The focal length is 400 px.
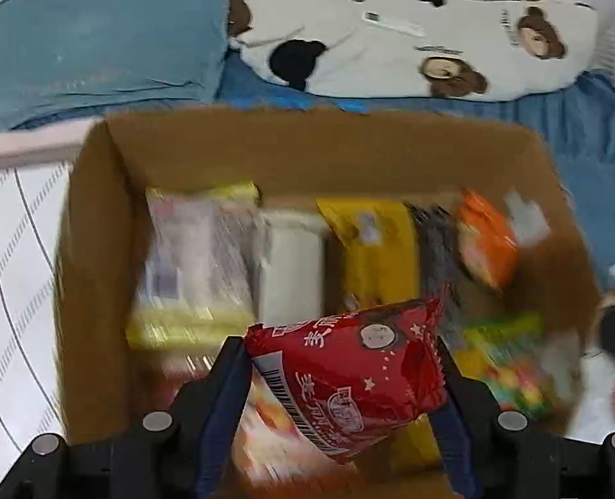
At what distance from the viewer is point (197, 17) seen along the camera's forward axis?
2.433ft

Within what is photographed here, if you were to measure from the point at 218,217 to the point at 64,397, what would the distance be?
0.520 feet

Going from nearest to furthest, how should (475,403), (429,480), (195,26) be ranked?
(475,403)
(429,480)
(195,26)

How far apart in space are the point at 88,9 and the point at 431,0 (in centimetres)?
84.2

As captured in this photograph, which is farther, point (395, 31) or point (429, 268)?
point (395, 31)

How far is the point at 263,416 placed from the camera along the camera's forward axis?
0.778 feet

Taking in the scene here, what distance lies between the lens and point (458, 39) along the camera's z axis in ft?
2.65

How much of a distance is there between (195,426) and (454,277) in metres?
0.25

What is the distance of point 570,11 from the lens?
29.52 inches

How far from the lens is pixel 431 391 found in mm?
93

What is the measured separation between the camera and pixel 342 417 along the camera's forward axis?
0.341 feet

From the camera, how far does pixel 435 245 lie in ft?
0.96

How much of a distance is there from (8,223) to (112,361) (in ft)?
0.58

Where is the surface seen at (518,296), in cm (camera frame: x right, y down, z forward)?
(18.2, 4.2, 30.8)

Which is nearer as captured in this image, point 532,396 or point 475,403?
point 475,403

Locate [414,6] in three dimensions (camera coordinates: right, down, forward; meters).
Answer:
(0.255, -0.597, 0.818)

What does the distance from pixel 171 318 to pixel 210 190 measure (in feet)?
0.34

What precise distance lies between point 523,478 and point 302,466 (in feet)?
0.65

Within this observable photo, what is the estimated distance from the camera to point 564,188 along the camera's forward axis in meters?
0.26

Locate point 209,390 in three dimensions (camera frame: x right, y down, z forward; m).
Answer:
(-0.026, 0.037, 0.098)

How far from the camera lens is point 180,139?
239mm

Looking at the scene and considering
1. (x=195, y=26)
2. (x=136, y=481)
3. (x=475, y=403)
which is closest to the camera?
(x=136, y=481)
